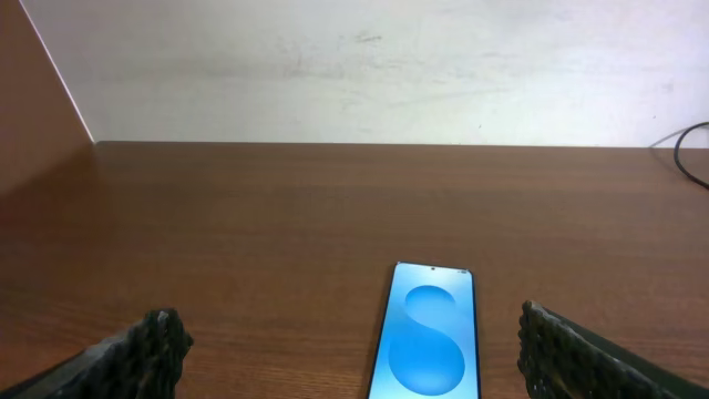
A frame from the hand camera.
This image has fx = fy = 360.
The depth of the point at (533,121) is 0.568 m.
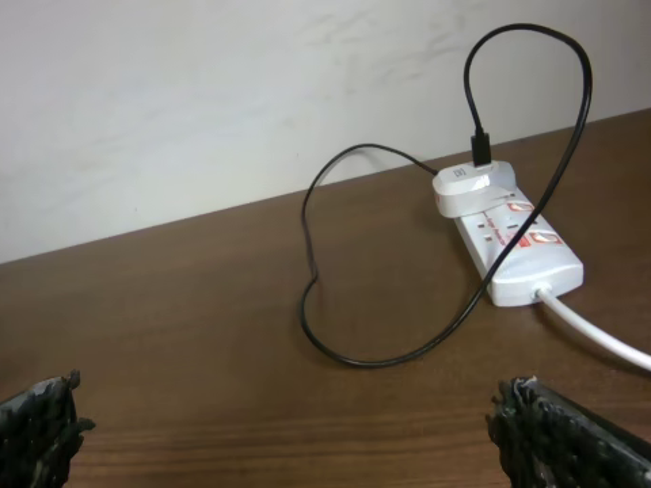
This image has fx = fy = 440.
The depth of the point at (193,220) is 0.637 m.
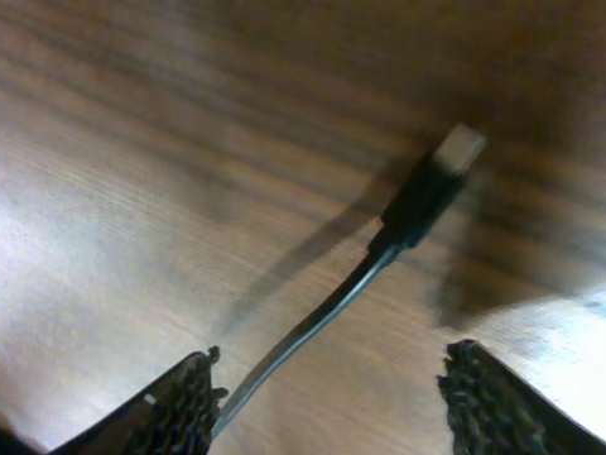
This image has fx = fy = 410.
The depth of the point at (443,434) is 0.122 m.
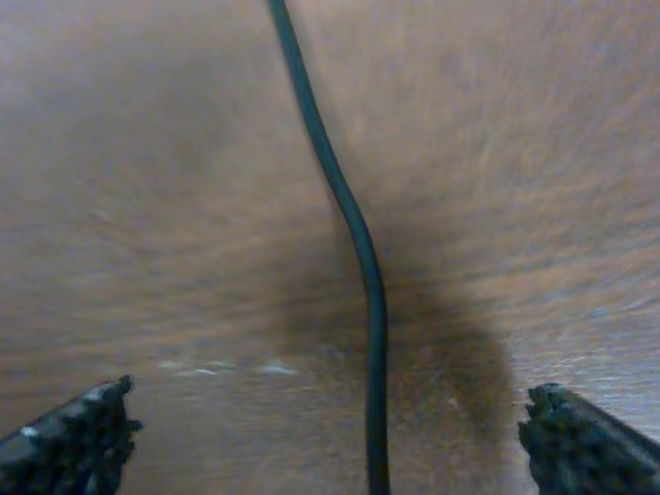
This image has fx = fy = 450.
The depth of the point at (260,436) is 0.120 m.
